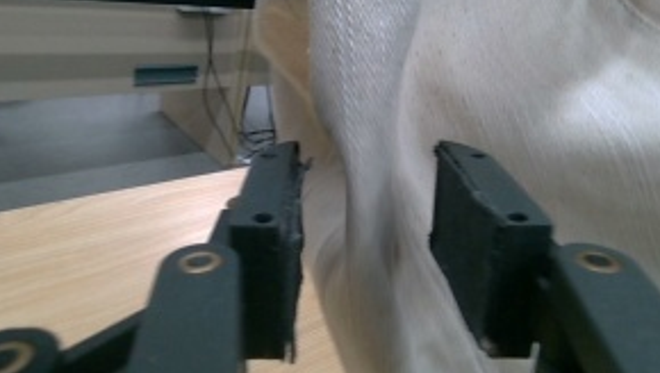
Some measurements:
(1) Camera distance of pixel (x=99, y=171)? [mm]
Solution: 1620 mm
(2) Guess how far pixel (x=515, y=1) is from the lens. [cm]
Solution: 18.0 cm
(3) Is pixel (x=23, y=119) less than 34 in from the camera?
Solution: no
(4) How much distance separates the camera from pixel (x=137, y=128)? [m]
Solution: 1.943 m
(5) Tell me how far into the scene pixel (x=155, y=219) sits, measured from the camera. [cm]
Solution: 51.4 cm
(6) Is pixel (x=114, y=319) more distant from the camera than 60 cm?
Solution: no
